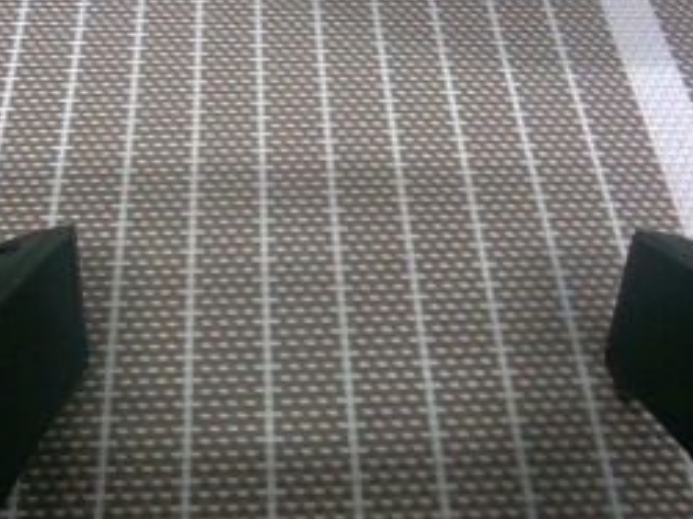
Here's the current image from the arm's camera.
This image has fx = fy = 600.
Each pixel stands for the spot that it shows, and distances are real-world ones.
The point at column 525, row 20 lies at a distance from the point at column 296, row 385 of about 0.09 metres.
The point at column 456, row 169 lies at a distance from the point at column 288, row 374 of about 0.05 metres.
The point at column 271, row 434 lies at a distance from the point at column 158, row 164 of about 0.05 metres.
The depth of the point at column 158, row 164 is 0.11 metres.
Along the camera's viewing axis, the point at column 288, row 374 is 0.10 metres out.
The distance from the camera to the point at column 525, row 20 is 0.13 metres.
